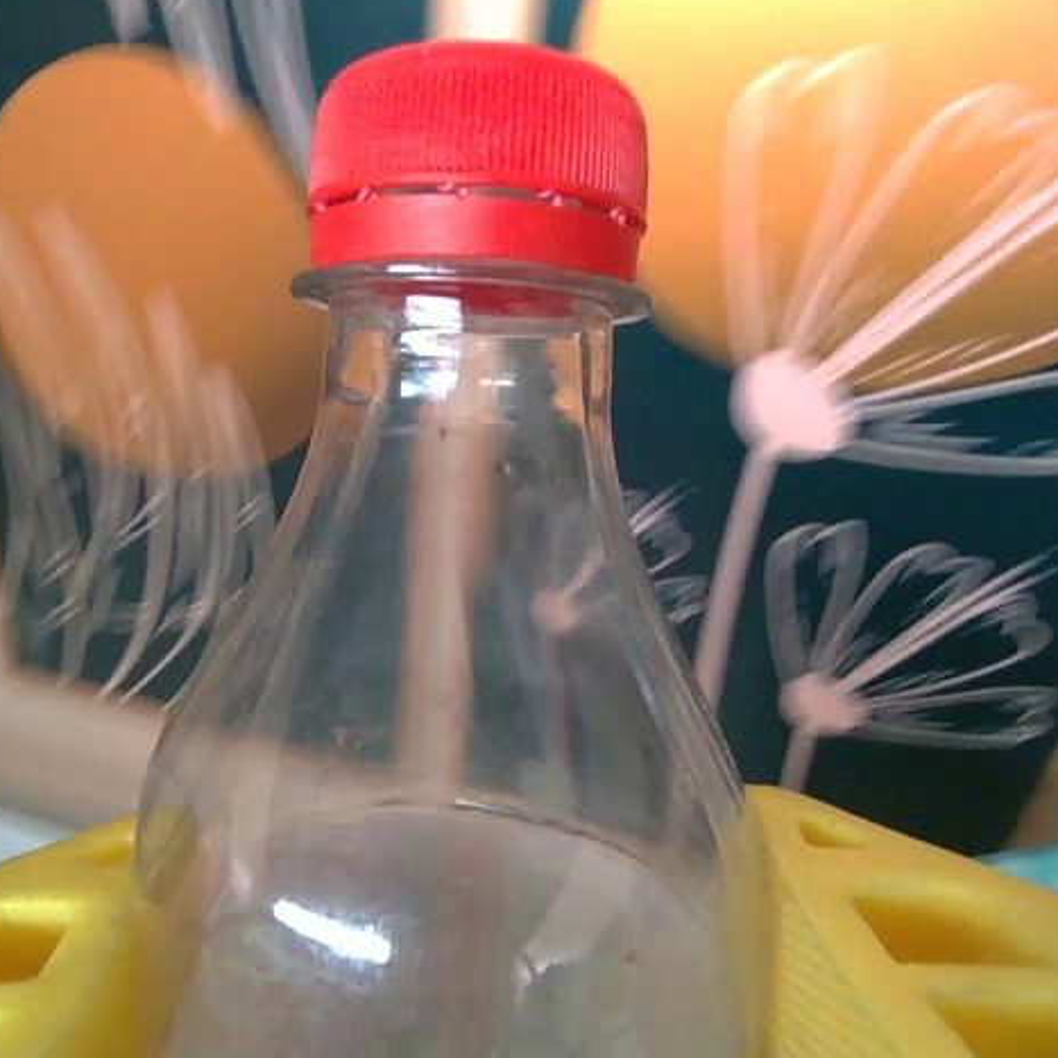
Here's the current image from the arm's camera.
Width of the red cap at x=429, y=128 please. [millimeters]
16 mm.
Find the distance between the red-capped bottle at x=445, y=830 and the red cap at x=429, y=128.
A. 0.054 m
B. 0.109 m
A. 0.054 m
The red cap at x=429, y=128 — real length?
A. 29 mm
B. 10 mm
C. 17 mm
A. 29 mm
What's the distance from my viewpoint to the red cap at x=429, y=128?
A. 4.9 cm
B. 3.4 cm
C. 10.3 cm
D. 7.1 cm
D. 7.1 cm
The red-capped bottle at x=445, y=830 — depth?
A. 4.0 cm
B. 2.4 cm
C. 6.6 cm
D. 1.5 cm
C. 6.6 cm
